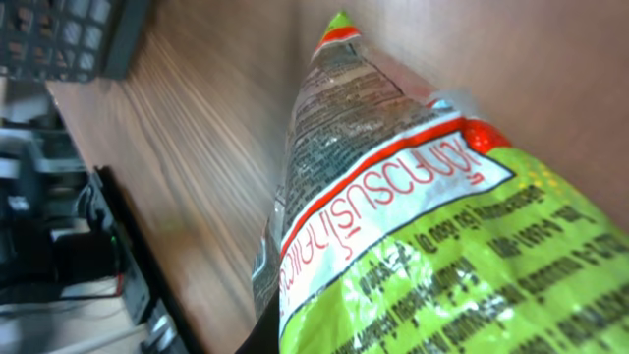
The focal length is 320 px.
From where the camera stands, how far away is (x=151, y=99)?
405mm

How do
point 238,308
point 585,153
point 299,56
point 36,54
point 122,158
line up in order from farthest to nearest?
point 122,158 > point 36,54 > point 238,308 > point 299,56 > point 585,153

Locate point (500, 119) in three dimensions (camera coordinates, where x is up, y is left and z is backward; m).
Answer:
(0.032, -0.105, -0.176)

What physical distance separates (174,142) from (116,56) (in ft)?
0.517

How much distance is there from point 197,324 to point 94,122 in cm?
37.7

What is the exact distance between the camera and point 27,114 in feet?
5.660

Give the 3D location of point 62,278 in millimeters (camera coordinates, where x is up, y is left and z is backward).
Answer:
(-113, 274, -347)

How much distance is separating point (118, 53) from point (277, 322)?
1.539 feet

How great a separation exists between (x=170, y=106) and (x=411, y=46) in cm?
29.1

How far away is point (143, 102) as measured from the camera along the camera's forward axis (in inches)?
16.44

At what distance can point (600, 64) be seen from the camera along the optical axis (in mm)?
151

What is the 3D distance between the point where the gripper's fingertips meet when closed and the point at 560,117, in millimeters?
157

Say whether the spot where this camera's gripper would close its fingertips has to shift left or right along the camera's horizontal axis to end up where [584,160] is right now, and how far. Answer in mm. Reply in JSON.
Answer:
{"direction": "right", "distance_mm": 134}

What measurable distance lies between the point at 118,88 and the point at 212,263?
310 mm

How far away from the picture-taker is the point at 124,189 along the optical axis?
1.507ft

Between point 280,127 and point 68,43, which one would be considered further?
point 68,43

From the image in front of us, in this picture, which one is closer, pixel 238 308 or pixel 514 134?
pixel 514 134

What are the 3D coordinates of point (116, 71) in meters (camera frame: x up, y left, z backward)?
(0.144, 0.267, -0.433)

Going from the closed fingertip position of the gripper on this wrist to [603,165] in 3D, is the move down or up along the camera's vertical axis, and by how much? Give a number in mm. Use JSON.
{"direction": "up", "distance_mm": 40}

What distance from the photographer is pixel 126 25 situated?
394mm

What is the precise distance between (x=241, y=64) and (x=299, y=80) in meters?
0.075

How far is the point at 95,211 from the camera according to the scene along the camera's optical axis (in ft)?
1.450

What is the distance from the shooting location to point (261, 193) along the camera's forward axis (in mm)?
290

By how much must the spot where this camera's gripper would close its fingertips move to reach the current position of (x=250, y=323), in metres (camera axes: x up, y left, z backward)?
(-0.106, 0.059, -0.209)

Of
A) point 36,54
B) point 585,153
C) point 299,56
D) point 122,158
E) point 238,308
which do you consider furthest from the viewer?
point 122,158

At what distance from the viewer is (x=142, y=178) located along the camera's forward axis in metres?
0.426

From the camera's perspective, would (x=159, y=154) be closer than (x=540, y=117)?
No
